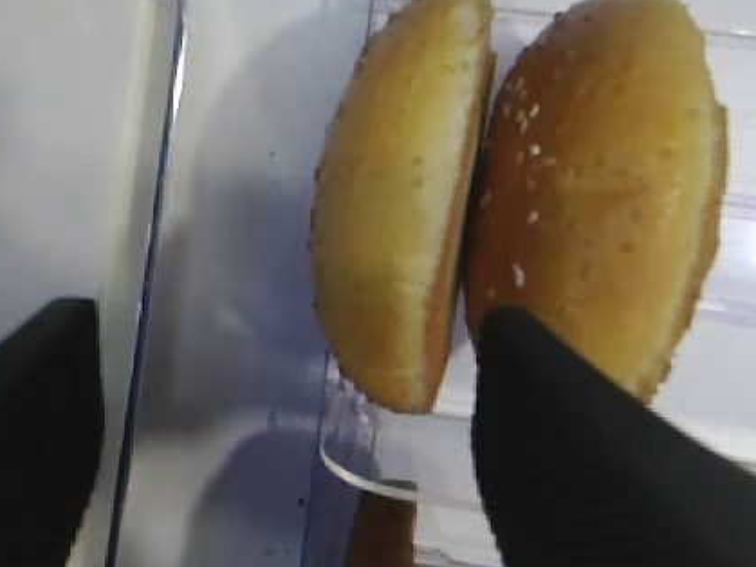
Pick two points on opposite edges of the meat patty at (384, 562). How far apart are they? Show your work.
Real size ≈ 1.4 cm
Opposite edges: (347, 560), (414, 564)
Apparent size = √((414 - 347)² + (564 - 560)²) = 67 px
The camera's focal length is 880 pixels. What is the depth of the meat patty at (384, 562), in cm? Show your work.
Depth = focal length × real size / apparent size = 880 × 1.4 / 67 = 18.4 cm
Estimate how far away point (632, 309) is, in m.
0.150
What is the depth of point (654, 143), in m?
0.148
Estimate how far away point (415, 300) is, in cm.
15.8
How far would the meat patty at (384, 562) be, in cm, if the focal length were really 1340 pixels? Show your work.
Depth = focal length × real size / apparent size = 1340 × 1.4 / 67 = 28.0 cm
